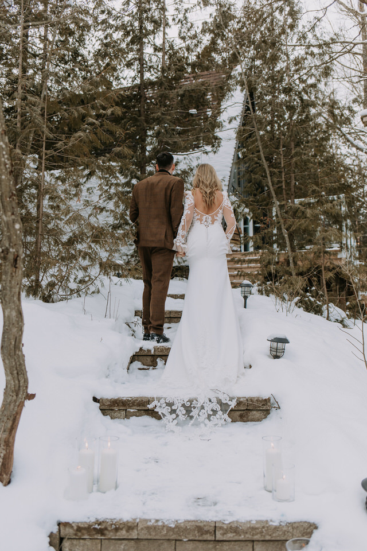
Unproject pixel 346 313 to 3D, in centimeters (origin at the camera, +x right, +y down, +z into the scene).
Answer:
(274, 63, 646)

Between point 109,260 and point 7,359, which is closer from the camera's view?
point 7,359

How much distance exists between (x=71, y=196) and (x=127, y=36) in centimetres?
596

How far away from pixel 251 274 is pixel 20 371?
201 inches

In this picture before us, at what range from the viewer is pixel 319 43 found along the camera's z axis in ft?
22.0

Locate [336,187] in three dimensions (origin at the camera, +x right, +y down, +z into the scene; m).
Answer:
(2.51, -1.43, 6.29)

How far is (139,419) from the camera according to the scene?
106 inches

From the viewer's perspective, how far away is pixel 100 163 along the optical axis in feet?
17.6

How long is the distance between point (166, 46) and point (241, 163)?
3787 mm

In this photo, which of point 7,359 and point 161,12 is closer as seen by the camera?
point 7,359

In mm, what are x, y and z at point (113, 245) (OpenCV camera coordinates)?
(-814, -349, 4449)

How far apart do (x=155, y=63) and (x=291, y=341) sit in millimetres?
8047

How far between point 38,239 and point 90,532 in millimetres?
3418

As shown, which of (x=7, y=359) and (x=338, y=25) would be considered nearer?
(x=7, y=359)

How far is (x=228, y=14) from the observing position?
696cm

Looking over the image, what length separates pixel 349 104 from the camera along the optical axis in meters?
8.40

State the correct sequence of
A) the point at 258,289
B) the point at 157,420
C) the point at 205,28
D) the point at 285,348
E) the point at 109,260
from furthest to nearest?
the point at 205,28 → the point at 258,289 → the point at 109,260 → the point at 285,348 → the point at 157,420

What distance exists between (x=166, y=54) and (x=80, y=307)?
7.54 metres

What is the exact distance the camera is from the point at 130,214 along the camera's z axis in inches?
164

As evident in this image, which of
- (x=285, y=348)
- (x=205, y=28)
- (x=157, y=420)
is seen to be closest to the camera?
(x=157, y=420)

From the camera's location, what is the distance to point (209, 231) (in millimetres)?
3443

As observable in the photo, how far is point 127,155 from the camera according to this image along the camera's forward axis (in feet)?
21.8

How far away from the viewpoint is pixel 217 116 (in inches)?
352
